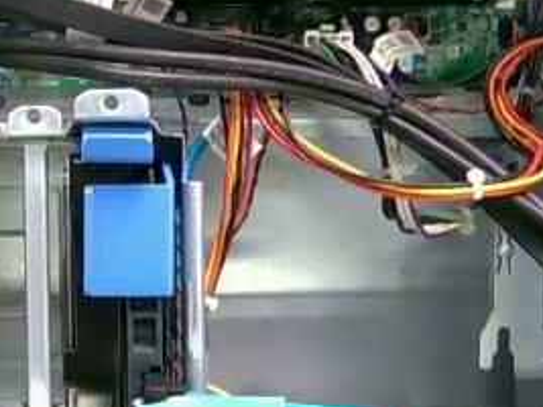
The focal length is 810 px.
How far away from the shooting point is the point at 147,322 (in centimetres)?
19.0

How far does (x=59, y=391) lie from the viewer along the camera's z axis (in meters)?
0.19

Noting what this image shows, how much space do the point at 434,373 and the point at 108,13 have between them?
0.708ft

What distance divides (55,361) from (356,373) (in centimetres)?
19.8

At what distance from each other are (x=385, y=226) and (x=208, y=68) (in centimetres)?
13.6

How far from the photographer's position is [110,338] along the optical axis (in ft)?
0.62

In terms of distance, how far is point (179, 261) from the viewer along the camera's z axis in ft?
0.64

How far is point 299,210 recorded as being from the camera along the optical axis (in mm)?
352

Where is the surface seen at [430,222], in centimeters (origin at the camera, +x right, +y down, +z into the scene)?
(5.8, 0.7, 32.0)

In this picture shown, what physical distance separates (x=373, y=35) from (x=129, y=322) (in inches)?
7.24

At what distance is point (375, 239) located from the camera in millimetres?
360

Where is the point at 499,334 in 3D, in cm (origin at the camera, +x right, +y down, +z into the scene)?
(8.1, 4.8, 31.2)

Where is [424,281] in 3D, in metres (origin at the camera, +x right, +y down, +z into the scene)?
(0.064, 0.034, 0.365)

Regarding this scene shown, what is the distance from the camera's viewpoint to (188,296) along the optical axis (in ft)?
0.65

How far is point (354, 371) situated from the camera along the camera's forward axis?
360 millimetres

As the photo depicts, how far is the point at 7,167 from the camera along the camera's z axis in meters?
0.32

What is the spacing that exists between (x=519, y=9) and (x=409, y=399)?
17.0cm
